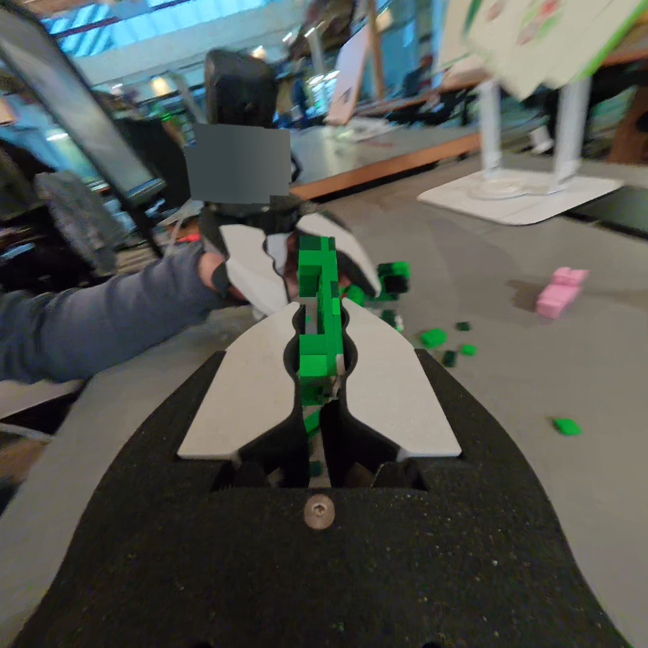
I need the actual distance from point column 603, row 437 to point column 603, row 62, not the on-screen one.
approx. 1933 mm
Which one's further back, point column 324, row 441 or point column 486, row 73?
point column 486, row 73
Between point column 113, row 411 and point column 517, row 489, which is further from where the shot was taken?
point column 113, row 411
